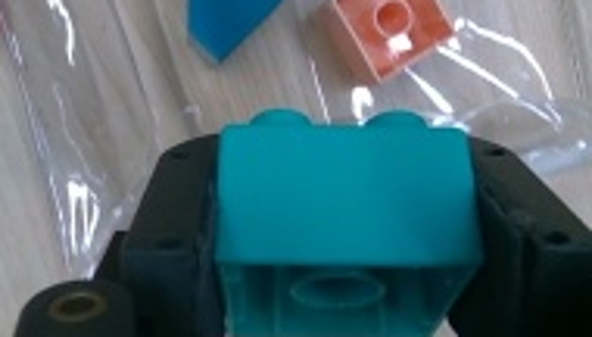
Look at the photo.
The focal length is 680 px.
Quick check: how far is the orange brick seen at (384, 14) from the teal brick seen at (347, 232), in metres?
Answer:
approx. 0.144 m
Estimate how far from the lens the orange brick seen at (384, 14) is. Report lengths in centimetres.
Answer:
approx. 21.7 cm
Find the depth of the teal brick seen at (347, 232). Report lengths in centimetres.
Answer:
approx. 8.8 cm
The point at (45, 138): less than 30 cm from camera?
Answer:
yes
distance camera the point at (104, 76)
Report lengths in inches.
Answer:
approx. 8.7 in
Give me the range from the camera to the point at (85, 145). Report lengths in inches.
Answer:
approx. 8.7 in
